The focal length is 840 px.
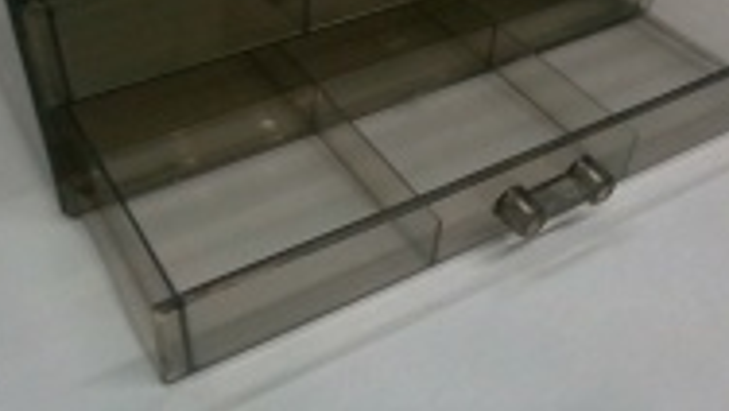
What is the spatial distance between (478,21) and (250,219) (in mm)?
105

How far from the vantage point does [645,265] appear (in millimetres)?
241

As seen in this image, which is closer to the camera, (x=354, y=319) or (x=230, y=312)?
(x=230, y=312)

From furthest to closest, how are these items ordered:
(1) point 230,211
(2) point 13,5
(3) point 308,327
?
(1) point 230,211
(3) point 308,327
(2) point 13,5

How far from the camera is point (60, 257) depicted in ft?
0.757

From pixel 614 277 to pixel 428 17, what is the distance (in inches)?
3.89

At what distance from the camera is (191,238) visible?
0.784ft

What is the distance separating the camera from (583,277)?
9.33 inches

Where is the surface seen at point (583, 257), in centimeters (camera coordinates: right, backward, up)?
(6.1, -24.2, -1.4)

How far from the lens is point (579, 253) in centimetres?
24.3

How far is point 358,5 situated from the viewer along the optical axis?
25.1 cm

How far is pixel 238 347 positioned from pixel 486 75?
0.143 metres

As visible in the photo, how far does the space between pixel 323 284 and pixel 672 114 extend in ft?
0.394

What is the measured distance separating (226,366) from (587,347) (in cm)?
9.1

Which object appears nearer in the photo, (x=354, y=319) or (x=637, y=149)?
(x=354, y=319)

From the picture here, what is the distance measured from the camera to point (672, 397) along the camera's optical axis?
0.690 ft

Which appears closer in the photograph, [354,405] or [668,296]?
[354,405]

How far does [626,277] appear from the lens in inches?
9.36

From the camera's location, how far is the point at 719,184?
26.7cm

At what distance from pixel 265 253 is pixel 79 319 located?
0.053m

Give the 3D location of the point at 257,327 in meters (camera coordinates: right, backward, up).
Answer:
(-0.027, -0.207, -0.030)

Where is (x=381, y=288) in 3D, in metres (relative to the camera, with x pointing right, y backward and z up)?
(0.004, -0.228, -0.022)

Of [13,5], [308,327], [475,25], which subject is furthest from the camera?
[475,25]
